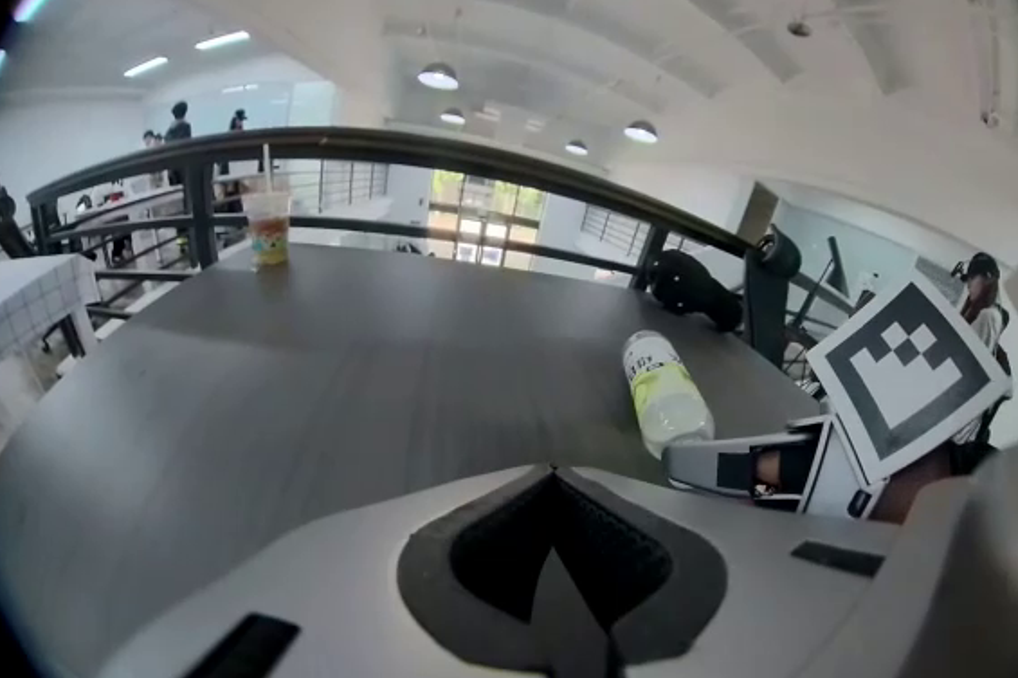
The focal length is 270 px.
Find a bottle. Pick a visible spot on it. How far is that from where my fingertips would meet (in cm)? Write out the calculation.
Where the fingertips would meet: pixel (569, 459), depth ~ 11.0 cm
Bottle: pixel (663, 392), depth ~ 23.5 cm
Ahead = object depth - fingertip depth = 23.5 - 11.0 = 12.5 cm
Right of the fingertips ~ 9.5 cm
Down from the fingertips ~ 0.0 cm
Straight-line distance = sqrt(ahead**2 + right**2 + down**2) = sqrt(12.5**2 + 9.5**2 + 0.0**2) = 15.7 cm
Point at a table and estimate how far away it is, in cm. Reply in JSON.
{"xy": [328, 401], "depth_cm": 18.5}
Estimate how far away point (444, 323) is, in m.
0.348
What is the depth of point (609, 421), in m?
0.259
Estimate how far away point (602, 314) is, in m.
0.539
